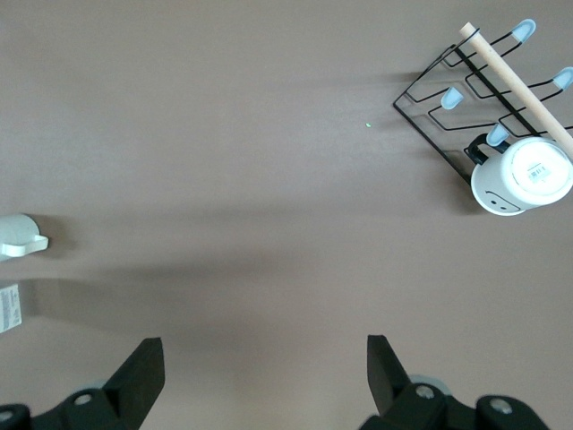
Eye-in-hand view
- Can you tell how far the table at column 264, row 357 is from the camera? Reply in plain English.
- 64.3 centimetres.
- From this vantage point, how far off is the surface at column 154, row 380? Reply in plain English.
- About 13.9 centimetres.
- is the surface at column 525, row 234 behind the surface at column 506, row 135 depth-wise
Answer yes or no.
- Yes.
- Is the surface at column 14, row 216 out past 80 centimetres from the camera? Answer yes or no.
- No.
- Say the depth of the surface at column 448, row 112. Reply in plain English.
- 56.7 centimetres from the camera.
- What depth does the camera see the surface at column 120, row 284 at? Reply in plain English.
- The depth is 64.0 centimetres.
